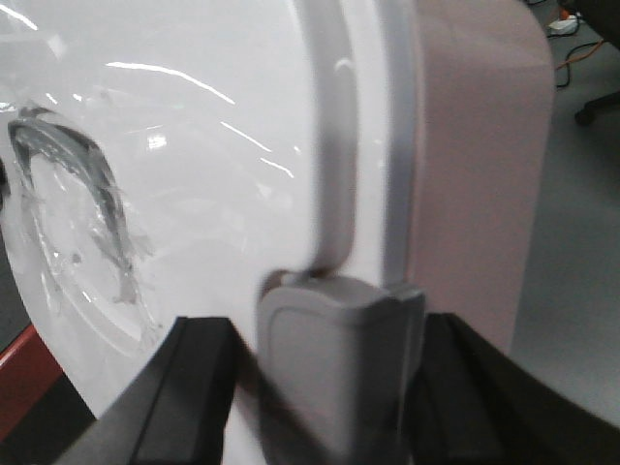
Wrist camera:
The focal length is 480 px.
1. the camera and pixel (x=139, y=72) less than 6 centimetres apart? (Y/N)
N
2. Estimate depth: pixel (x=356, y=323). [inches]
It's roughly 3.3 inches from the lens.
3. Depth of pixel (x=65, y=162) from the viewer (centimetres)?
The depth is 19.5 centimetres.
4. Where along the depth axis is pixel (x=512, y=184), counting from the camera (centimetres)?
Roughly 13.2 centimetres.
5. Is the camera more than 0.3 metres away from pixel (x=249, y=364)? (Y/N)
N
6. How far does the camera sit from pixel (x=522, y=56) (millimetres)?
It's 125 millimetres away.
